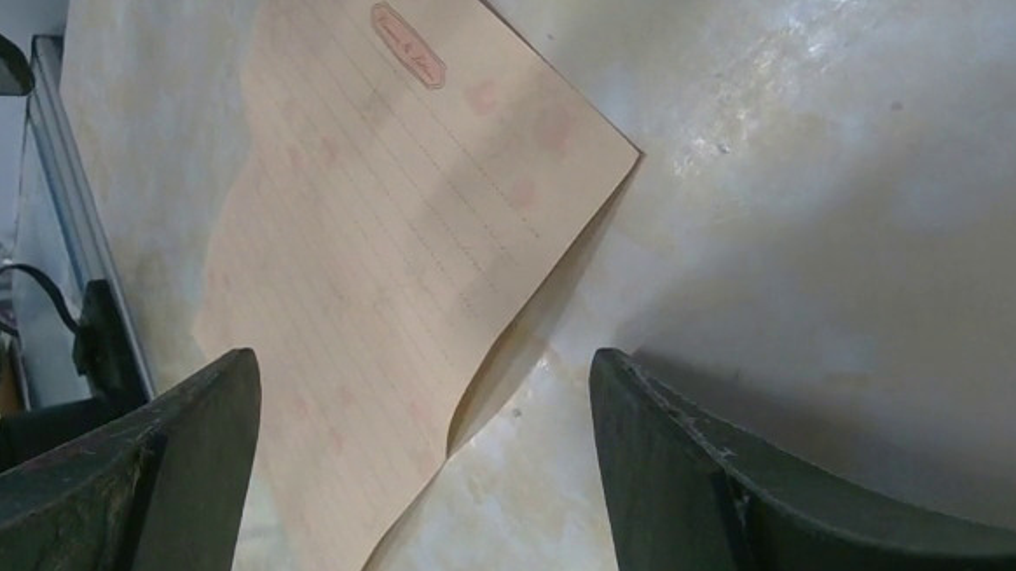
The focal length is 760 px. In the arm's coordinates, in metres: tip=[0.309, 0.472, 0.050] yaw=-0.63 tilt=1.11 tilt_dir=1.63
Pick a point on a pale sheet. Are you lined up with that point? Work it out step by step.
Pale sheet: pixel (437, 165)
Where the gripper would land if lowered straight down: (534, 340)
Error right in the picture ≈ -0.032 m
Error up in the picture ≈ 0.039 m
Picture right, in the arm's axes = (cos(yaw), sin(yaw)) = (cos(-0.63), sin(-0.63)) = (0.808, -0.589)
Picture up, in the arm's axes = (-sin(yaw), cos(yaw)) = (0.589, 0.808)
Move = error right × picture right + error up × picture up = -0.032 × (0.808, -0.589) + 0.039 × (0.589, 0.808) = (-0.003, 0.050) m
New position = tip + move = (0.309, 0.472) + (-0.003, 0.050) = (0.306, 0.522) m
Distance to move = √((-0.003)² + 0.050²) = 0.050 m
Lined up (within 0.02 m)? 0.050 ≥ 0.02, so no
